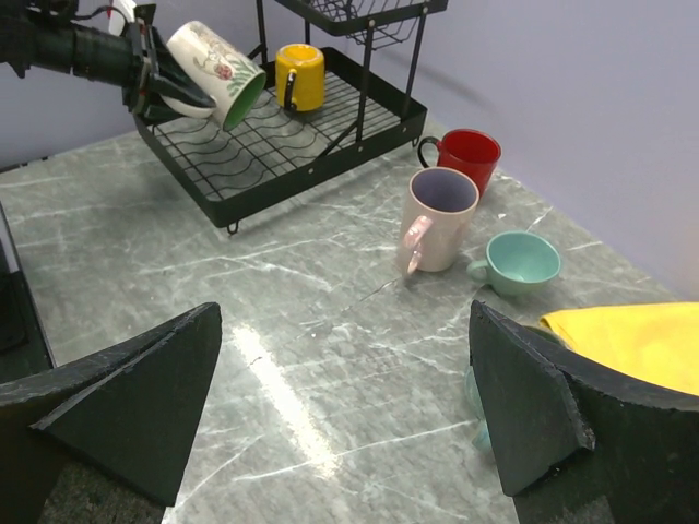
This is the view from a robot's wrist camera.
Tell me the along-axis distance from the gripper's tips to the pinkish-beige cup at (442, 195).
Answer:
Roughly 34.3 cm.
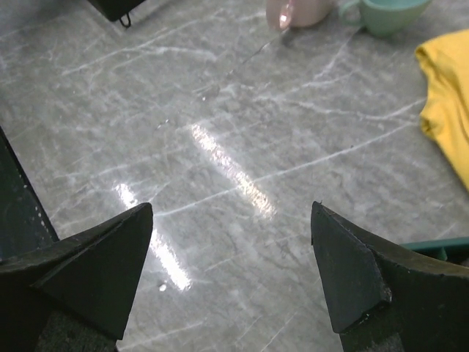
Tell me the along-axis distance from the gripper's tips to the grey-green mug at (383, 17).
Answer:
Roughly 29.2 cm.
